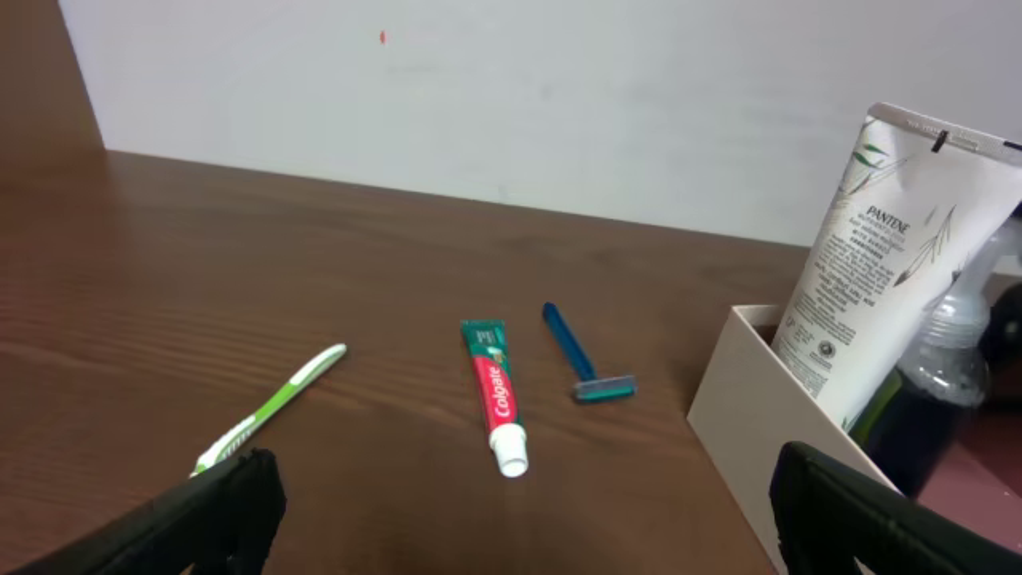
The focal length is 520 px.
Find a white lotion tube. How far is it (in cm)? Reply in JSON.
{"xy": [928, 197], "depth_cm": 20.8}
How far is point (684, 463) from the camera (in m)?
0.317
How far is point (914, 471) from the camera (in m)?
0.259
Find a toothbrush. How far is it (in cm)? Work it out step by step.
Position in the image: (232, 441)
Edges: (190, 476), (343, 345)
Size in the image = sqrt((343 - 190)^2 + (476 - 345)^2) = 201 px
True size: about 11.8 cm
Depth = focal length * true size / size in the image = 520 * 11.8 / 201 = 30.5 cm
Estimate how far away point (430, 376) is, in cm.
36.0
